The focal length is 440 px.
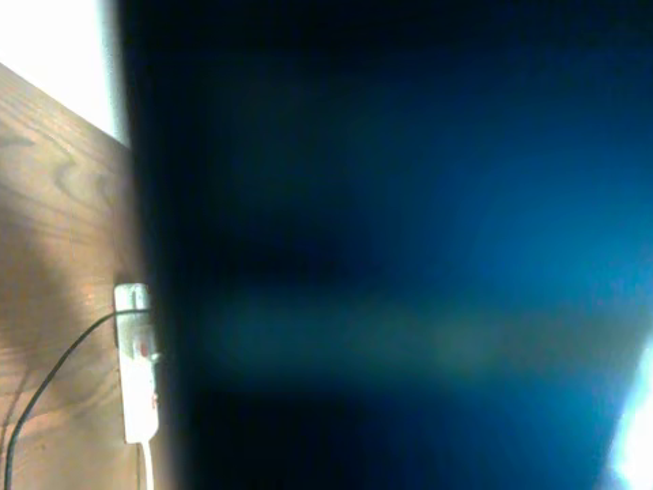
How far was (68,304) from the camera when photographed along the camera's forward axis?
19.19 inches

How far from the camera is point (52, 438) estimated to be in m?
0.434

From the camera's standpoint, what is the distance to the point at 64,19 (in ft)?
1.229

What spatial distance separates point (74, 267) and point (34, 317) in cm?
8.8

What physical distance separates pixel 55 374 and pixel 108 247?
0.625 ft

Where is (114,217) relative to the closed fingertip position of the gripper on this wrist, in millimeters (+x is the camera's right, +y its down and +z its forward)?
(-296, -73, 526)

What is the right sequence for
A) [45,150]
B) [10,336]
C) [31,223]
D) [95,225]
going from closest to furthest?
[10,336] → [31,223] → [45,150] → [95,225]

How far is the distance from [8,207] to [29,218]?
0.091 feet

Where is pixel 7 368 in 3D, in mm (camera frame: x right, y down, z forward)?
(-278, 107, 386)

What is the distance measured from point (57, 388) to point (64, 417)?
33 millimetres

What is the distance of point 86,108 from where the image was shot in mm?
541

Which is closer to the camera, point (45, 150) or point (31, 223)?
point (31, 223)

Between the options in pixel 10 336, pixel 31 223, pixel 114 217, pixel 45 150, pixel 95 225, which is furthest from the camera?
pixel 114 217

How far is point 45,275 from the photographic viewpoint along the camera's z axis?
45.3 centimetres

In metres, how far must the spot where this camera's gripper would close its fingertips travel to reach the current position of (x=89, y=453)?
0.514

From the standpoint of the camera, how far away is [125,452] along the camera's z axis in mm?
571

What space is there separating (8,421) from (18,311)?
0.313ft

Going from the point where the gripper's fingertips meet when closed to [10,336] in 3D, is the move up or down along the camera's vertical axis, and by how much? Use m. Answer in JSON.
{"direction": "down", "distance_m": 0.048}

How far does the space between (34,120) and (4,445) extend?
0.316 metres

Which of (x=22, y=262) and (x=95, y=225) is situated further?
(x=95, y=225)

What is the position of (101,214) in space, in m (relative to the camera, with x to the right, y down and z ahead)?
(-0.295, -0.040, 0.582)

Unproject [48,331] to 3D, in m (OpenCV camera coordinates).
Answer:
(-0.281, 0.087, 0.448)

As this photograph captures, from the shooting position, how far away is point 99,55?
43.2 cm

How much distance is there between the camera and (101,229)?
57.8 centimetres

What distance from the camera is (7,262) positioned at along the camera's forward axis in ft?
1.315

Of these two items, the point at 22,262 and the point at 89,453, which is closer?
the point at 22,262
